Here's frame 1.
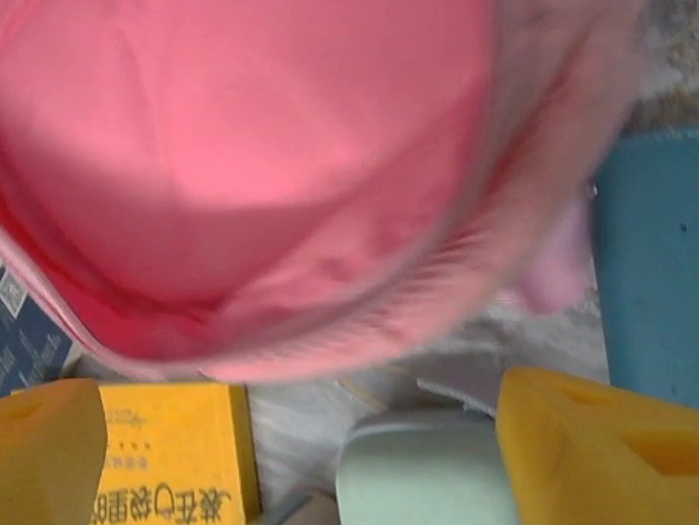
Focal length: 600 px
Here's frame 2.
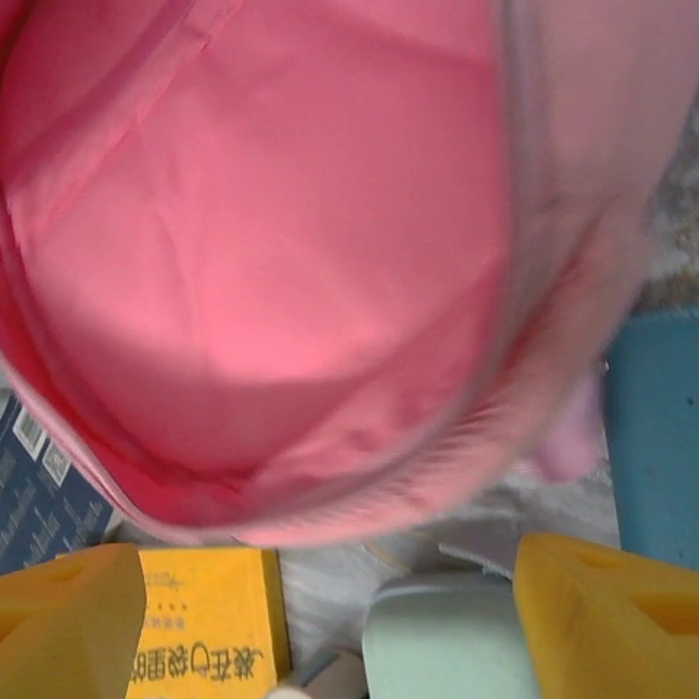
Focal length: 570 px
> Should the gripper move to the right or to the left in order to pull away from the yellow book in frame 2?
Right
